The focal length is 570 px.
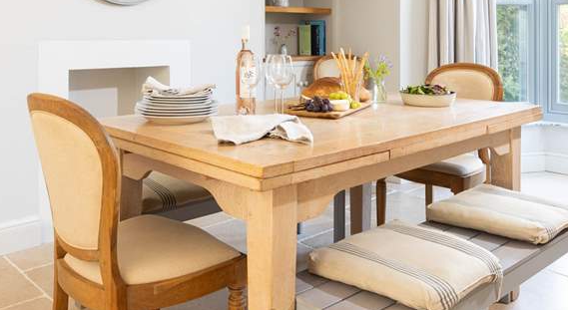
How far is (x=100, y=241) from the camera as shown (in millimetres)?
1413

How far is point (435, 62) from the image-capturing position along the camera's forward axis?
4447mm

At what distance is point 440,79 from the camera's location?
326cm

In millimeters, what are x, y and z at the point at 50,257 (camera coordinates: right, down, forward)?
(-1222, 530, 2940)

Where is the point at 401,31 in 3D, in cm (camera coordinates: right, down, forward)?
(90, -97, 439)

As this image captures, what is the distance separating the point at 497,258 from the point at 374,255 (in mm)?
402

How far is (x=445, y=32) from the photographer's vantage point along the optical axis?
14.3 feet

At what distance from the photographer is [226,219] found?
3616 millimetres

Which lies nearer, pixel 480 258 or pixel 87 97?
pixel 480 258

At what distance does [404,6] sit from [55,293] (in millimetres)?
3523

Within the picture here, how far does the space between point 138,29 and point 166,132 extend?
6.26 feet

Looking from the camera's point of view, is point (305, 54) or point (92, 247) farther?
point (305, 54)

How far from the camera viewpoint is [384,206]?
127 inches

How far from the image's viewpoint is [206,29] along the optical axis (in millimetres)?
3775

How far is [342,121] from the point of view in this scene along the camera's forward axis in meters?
2.00

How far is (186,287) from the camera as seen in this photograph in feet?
5.05

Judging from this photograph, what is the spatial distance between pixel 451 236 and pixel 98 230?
1005mm

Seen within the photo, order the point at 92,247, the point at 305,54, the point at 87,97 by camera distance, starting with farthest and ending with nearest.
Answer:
the point at 305,54 → the point at 87,97 → the point at 92,247

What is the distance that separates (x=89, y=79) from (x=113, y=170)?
237 centimetres

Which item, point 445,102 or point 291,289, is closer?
point 291,289

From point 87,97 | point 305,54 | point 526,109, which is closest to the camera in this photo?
point 526,109

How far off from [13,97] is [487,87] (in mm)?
2520

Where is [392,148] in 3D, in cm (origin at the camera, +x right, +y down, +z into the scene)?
(31, -3, 165)
